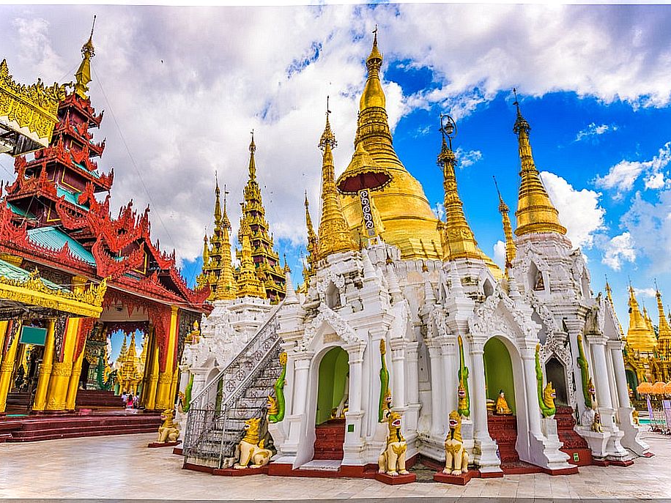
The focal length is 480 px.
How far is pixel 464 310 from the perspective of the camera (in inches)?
373

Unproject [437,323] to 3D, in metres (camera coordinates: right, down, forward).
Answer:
(2.11, 1.48, 9.80)

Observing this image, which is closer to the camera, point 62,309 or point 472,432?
point 472,432

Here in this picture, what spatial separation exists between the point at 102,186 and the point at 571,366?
21762mm

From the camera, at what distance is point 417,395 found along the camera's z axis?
1036 cm

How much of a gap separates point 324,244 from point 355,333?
10.2 feet

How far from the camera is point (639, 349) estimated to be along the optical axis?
29.3m

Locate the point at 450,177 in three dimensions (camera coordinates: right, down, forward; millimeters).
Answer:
(2904, -1860, 11914)

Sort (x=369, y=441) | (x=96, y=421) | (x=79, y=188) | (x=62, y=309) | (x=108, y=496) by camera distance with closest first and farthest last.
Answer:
(x=108, y=496) → (x=369, y=441) → (x=62, y=309) → (x=96, y=421) → (x=79, y=188)

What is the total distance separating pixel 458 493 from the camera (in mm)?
6801

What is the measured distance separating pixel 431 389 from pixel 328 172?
600 cm

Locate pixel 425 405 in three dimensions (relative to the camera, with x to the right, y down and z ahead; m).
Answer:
(1.95, 3.34, 10.29)

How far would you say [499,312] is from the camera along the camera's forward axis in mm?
9526

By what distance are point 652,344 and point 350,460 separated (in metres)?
28.8

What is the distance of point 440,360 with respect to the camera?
31.8 ft

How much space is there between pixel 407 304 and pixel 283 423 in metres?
3.84

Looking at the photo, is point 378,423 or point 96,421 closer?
point 378,423

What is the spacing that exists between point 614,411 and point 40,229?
20.4 m

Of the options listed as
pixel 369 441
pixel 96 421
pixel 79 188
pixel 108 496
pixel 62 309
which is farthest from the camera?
pixel 79 188

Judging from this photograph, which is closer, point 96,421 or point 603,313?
point 603,313

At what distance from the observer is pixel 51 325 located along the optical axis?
18137 mm

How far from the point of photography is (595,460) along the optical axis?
9668 mm

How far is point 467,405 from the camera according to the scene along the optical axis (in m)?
8.65
